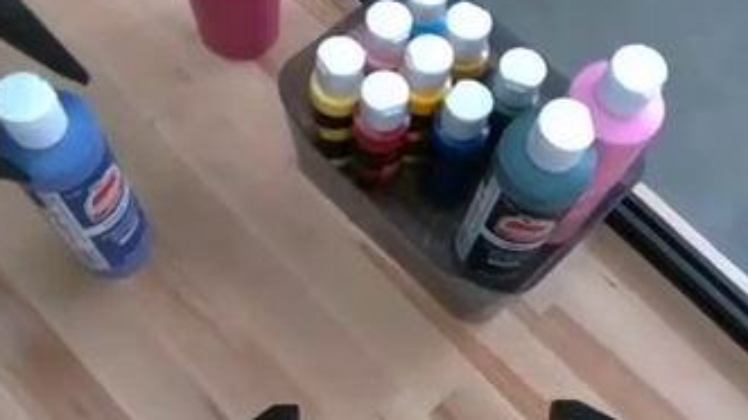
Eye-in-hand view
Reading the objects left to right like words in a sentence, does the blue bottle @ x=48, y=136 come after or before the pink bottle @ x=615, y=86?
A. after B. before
B
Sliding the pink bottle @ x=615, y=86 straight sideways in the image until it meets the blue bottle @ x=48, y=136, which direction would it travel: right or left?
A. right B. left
B
